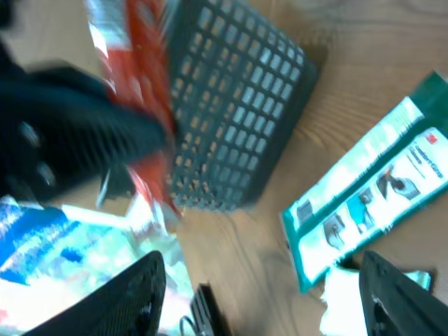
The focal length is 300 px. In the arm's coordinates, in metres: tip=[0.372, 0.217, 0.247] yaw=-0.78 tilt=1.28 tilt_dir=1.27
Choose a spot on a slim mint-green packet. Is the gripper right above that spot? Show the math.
Slim mint-green packet: at (436, 139)
Where the gripper would land: right of the image
Error right in the image ≈ -0.022 m
Error up in the image ≈ 0.175 m
Image right, in the arm's axes = (cos(yaw), sin(yaw)) = (cos(-0.78), sin(-0.78)) = (0.711, -0.703)
Image up, in the arm's axes = (-sin(yaw), cos(yaw)) = (0.703, 0.711)
Move = error right * image right + error up * image up = -0.022 * (0.711, -0.703) + 0.175 * (0.703, 0.711) = (0.107, 0.140) m
Target = tip + move = (0.372, 0.217) + (0.107, 0.140) = (0.479, 0.357) m
Distance to move = sqrt(0.107^2 + 0.140^2) = 0.176 m
Lined up (within 0.02 m)? 0.176 >= 0.02, so no
